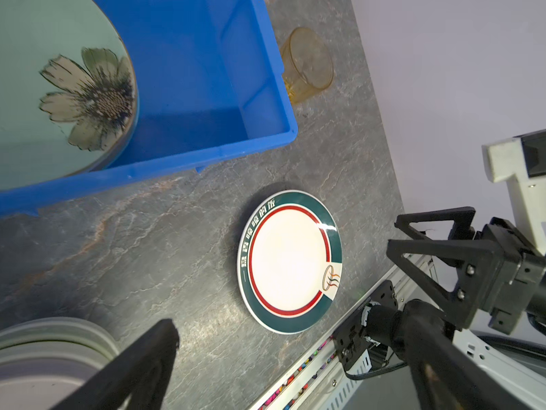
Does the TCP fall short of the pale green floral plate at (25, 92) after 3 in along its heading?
Yep.
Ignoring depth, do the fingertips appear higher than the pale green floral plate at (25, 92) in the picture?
Nope.
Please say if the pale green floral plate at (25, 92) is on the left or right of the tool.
left
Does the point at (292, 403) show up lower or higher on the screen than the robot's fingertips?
Lower.
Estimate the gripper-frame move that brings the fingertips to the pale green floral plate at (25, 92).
8.9 in to the left / 3.0 in up / 6.4 in forward.
